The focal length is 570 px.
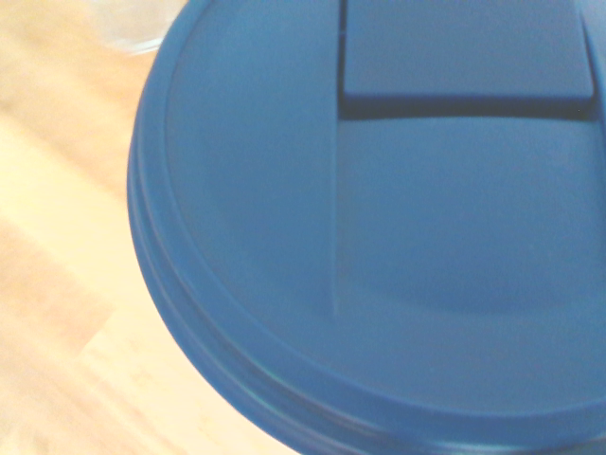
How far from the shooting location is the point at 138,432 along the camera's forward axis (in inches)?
15.03

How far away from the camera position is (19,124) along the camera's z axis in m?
0.41

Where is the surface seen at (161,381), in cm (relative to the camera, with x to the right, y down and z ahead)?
(-9.6, 10.7, 38.9)

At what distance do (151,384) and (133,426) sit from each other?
0.093 feet

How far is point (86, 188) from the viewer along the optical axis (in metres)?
0.41

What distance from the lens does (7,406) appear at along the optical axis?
37.5 centimetres

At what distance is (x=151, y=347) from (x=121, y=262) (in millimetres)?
62

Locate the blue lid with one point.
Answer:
[379,228]

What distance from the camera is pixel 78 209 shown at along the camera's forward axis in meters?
0.40

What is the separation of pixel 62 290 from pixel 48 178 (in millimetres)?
79

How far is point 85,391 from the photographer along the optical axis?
1.255 ft

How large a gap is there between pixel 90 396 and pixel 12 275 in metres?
0.10

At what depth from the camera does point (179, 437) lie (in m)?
0.39

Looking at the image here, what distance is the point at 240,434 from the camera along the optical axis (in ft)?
1.28

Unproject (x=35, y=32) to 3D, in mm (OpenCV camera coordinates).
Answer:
(-196, -138, 423)
